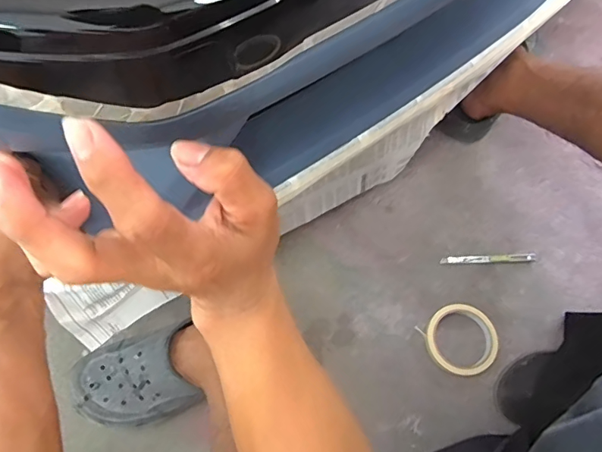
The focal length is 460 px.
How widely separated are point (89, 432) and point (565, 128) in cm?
77.6

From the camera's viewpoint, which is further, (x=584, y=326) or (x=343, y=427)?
(x=584, y=326)

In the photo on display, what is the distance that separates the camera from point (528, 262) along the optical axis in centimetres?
70.4

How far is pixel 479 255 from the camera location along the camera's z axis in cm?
71.0

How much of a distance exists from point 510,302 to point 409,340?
0.541 feet

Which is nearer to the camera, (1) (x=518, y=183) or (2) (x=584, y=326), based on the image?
(2) (x=584, y=326)

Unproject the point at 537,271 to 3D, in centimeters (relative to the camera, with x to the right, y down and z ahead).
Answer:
(36.2, 6.9, 70.1)

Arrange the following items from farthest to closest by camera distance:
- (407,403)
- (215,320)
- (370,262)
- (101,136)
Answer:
(370,262)
(407,403)
(215,320)
(101,136)

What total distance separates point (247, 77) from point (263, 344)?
192 mm

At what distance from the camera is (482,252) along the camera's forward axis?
712 mm

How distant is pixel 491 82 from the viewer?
2.338 feet

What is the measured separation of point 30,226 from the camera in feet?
0.537

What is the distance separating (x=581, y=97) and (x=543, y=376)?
38.0 centimetres

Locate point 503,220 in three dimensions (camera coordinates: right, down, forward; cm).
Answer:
(32.2, -0.9, 72.5)

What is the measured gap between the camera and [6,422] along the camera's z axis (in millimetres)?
353

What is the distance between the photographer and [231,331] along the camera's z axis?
0.282 metres

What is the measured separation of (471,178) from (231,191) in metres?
0.619

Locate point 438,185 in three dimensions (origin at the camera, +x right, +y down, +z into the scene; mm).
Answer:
(226, -67, 751)

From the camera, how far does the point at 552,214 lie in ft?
2.401

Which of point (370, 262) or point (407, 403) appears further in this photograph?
point (370, 262)

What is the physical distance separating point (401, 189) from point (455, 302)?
0.202 m

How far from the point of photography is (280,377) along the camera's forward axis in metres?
0.279

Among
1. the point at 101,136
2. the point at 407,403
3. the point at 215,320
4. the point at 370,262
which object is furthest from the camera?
the point at 370,262
